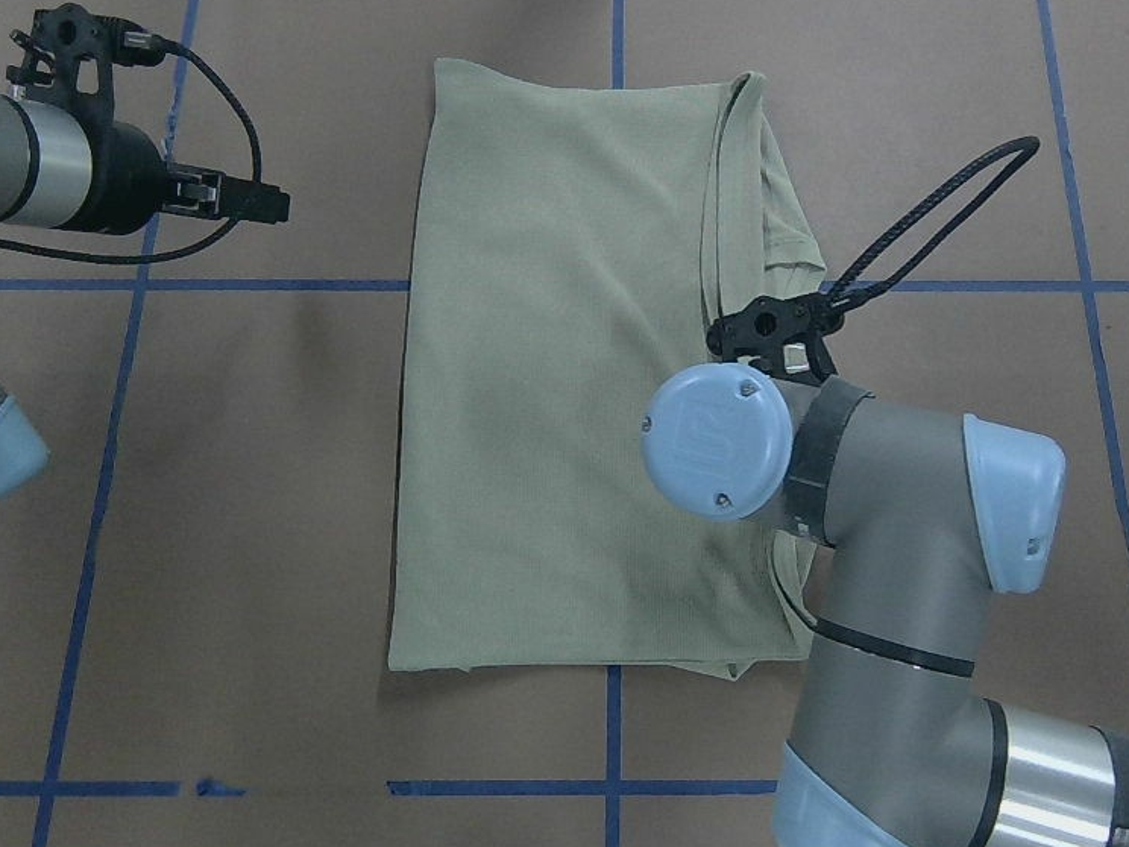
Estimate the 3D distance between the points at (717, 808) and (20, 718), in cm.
50.5
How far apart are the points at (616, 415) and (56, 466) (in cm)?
44.2
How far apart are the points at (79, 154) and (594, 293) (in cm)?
38.7
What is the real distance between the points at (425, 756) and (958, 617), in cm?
44.1
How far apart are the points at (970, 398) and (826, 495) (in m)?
0.410
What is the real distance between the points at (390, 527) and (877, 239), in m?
0.476
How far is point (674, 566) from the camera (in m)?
0.804
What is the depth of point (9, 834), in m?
0.738
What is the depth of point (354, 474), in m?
0.837
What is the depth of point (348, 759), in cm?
76.1
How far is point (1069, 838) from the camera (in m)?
0.465
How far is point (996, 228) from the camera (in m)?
0.927
